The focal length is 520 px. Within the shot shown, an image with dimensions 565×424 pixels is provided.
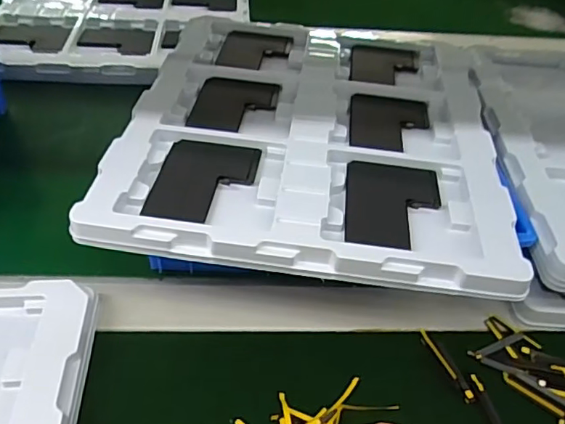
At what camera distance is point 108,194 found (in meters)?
0.329

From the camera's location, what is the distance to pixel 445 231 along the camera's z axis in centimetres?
33.8

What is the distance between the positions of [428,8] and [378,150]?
53.9 cm

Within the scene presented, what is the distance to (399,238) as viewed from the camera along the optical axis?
0.330 m

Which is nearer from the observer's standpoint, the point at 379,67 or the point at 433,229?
the point at 433,229

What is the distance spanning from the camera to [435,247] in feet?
1.064

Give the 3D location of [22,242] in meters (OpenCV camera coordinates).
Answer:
(-0.233, 0.028, 0.460)

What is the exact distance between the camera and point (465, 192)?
36.1 centimetres

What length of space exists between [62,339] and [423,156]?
0.283 meters

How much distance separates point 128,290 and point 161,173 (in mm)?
89

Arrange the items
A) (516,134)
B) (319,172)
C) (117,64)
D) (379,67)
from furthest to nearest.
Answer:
(117,64) → (379,67) → (516,134) → (319,172)

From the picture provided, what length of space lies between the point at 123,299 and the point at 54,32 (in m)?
0.429

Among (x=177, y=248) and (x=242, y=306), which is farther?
(x=242, y=306)

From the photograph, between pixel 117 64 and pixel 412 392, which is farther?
pixel 117 64

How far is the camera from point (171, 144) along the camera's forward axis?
1.260 ft

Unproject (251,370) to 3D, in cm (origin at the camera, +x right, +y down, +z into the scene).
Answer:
(-2.0, 10.3, 33.4)

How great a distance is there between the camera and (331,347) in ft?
1.151

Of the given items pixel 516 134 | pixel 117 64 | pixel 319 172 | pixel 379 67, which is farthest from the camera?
pixel 117 64

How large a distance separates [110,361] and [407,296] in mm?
214

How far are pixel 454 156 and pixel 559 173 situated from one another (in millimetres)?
90

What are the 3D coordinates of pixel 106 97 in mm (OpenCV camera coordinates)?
(-187, -122, 548)

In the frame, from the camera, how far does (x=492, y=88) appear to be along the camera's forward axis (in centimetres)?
50.1

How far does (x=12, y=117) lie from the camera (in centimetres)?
52.5
